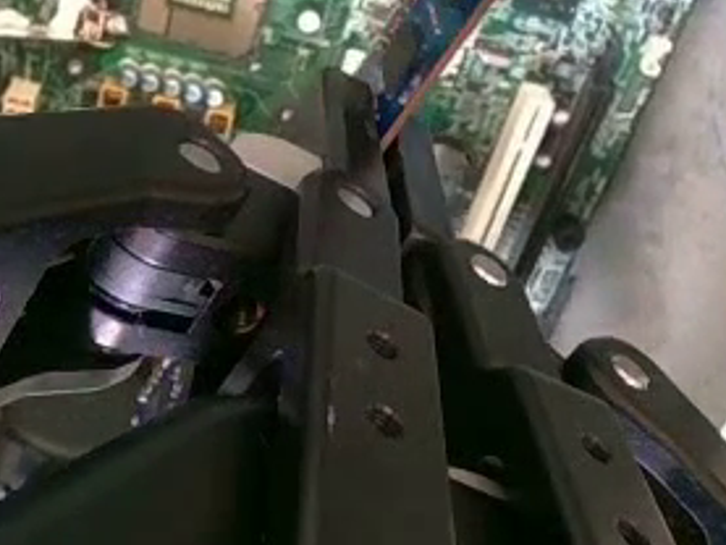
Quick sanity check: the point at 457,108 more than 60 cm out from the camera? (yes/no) No.
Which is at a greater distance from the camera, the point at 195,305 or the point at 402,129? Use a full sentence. In this photo, of the point at 195,305 and the point at 402,129, the more distant one is the point at 402,129.
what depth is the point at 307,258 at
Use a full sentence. The z-distance from the camera to the point at 307,258 is 11.0 cm.
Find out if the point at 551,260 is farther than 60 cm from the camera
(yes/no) No.
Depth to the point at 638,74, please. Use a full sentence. The range from the camera to the point at 638,74 is 35.8 cm.
